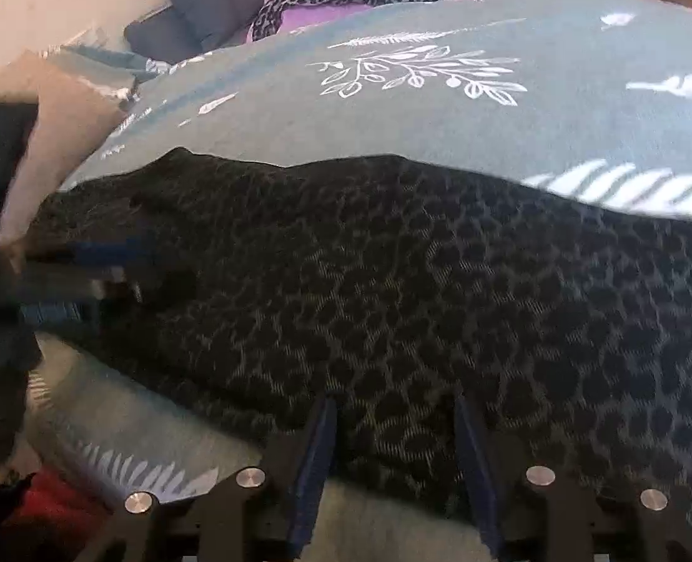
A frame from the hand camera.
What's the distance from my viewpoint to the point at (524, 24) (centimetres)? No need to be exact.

42

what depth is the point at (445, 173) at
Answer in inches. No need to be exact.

7

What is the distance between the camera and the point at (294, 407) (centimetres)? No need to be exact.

14

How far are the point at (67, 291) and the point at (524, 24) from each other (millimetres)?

600

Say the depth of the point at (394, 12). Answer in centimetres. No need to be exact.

58

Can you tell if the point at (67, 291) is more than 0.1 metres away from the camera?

Yes.

